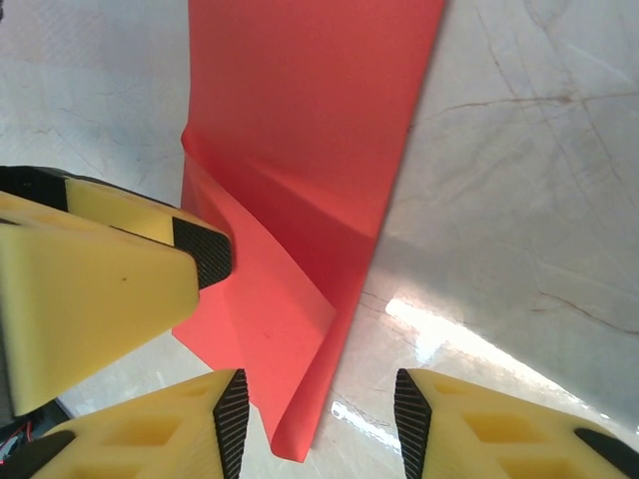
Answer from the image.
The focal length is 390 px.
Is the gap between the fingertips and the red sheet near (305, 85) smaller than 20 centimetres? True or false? true
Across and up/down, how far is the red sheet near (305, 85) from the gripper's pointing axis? left by 0.5 centimetres / up by 6.2 centimetres
